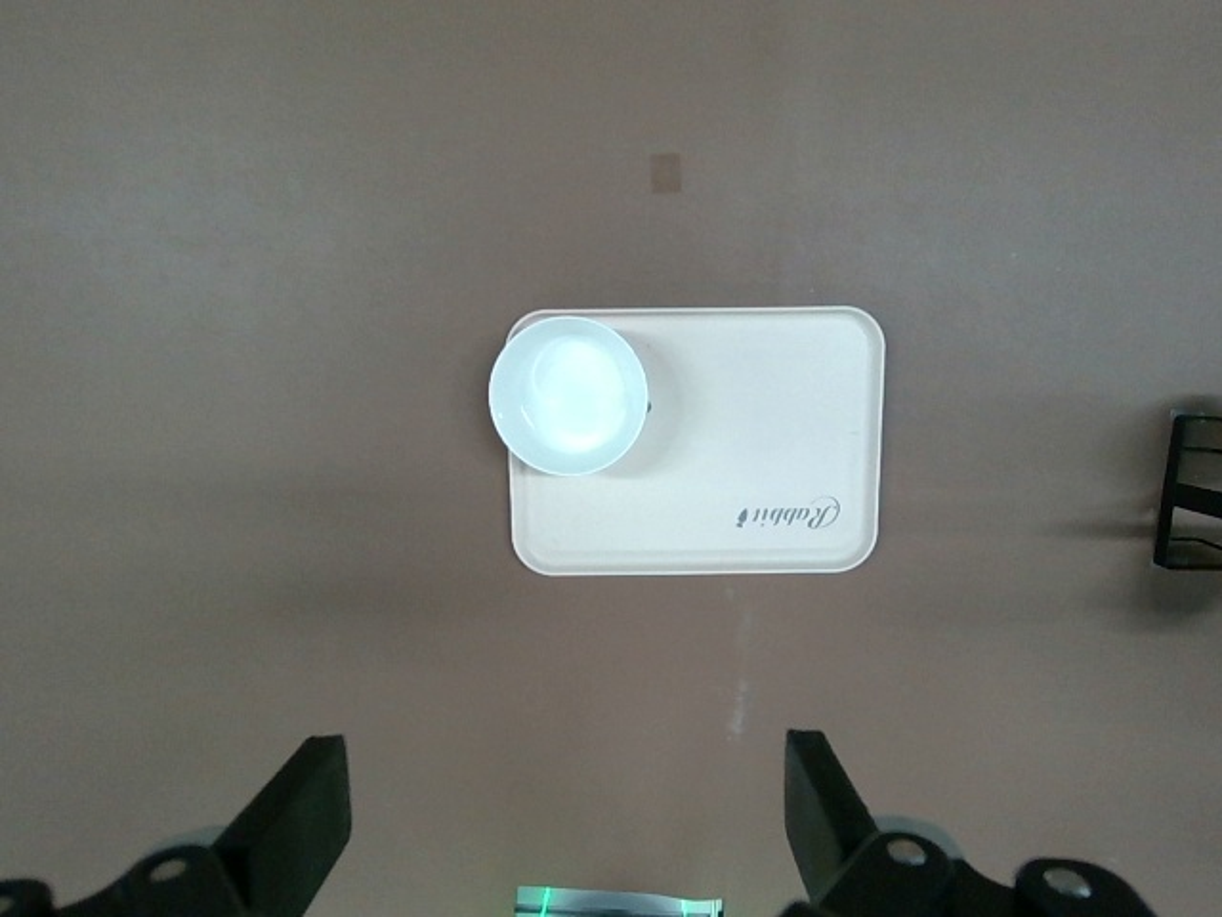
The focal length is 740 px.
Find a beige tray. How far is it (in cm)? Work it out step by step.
Position in the image: (764, 440)
Opposite edges: (695, 310), (698, 572)
Size in pixels = √((698 − 695)² + (572 − 310)²) = 262 px
Physical size ≈ 21.8 cm
Distance from the camera = focal length × physical size / size in pixels = 740 × 21.8 / 262 = 61.6 cm
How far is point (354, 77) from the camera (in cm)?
56.9
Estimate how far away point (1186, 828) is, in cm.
66.8
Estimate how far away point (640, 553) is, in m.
0.628
